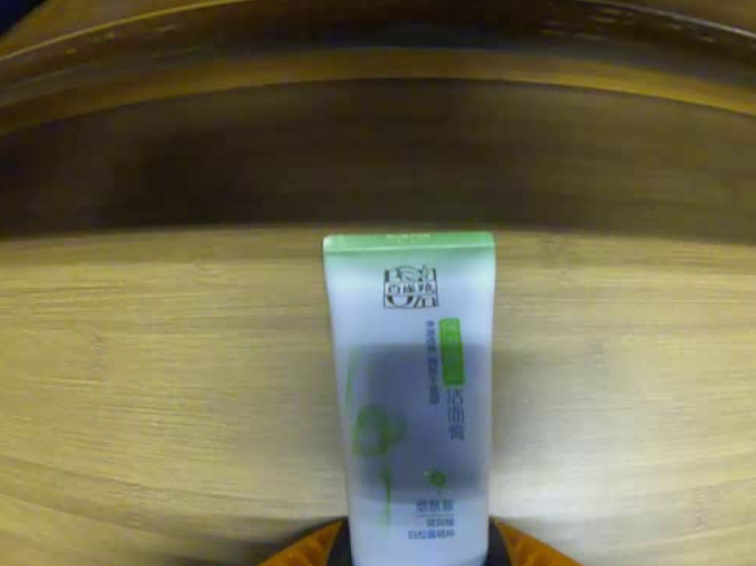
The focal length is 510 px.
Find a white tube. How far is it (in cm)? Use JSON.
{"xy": [412, 413], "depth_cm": 12.1}
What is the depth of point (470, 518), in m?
0.122
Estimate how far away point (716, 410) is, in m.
0.161
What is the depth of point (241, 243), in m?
0.176
